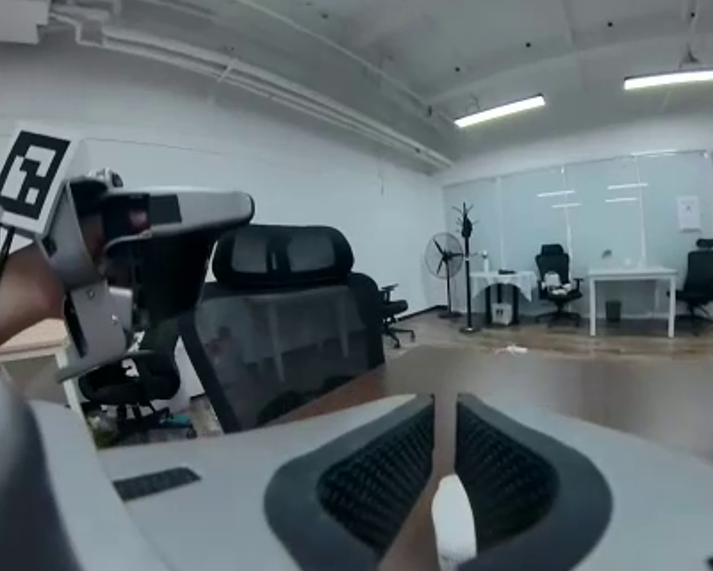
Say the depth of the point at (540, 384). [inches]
17.3
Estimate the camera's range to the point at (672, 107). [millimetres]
1416
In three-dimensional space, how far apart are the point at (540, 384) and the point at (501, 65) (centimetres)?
382.0
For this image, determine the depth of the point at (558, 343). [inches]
88.1
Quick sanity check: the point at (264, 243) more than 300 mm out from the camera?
Yes.
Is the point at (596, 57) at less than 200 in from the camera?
Yes.
